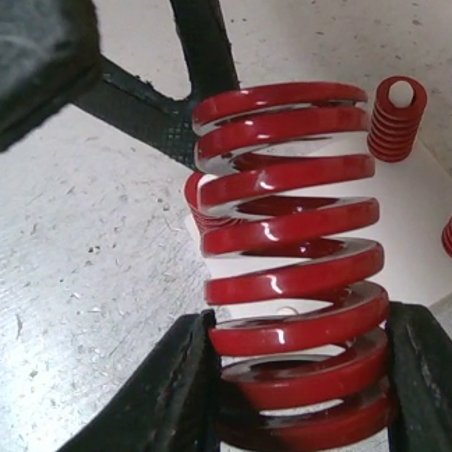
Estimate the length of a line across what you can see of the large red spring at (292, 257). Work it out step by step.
Actual size: about 5.9 cm
Edge pixels: (275, 86), (312, 449)
Size in pixels = sqrt((312 - 275)^2 + (449 - 86)^2) = 365 px
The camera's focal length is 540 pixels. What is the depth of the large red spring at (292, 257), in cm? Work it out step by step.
Distance = focal length * actual size / size in pixels = 540 * 5.9 / 365 = 8.7 cm
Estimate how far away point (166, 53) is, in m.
0.416
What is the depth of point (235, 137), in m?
0.096
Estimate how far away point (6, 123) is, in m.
0.053
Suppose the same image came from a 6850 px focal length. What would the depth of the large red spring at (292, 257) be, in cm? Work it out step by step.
Distance = focal length * actual size / size in pixels = 6850 * 5.9 / 365 = 110.7 cm
